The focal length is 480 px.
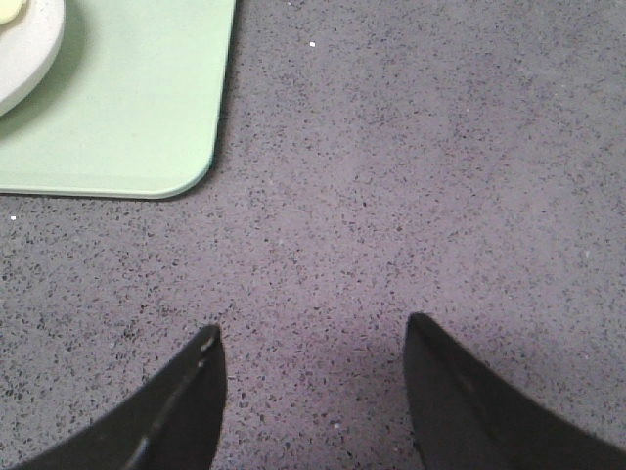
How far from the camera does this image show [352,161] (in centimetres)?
31.3

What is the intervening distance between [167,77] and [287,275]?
6.86 inches

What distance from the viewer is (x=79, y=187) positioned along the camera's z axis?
29.4cm

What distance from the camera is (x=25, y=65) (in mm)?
345

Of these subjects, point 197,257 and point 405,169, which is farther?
point 405,169

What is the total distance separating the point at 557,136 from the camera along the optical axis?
0.323m

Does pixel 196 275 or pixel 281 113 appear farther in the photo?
pixel 281 113

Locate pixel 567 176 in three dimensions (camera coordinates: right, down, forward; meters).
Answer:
(0.160, -0.030, 0.308)

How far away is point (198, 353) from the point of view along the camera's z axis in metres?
0.093

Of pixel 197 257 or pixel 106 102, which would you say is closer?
pixel 197 257

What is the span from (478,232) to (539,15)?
0.206 m

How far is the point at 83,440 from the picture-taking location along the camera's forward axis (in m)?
0.069

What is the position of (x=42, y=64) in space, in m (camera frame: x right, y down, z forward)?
(-0.186, -0.109, 0.328)

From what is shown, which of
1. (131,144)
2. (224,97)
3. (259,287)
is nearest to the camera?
(259,287)

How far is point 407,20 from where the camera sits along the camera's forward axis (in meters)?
0.377

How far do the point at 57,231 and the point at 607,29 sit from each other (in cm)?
41.8

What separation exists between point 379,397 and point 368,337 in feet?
0.100

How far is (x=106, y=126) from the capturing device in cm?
32.3

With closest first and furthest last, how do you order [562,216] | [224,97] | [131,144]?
[562,216] → [131,144] → [224,97]

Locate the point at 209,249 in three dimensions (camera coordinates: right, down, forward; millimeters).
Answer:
(-63, 15, 283)

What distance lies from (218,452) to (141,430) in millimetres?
181

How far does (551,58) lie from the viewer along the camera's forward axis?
0.357 meters

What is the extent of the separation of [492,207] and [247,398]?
0.598 feet
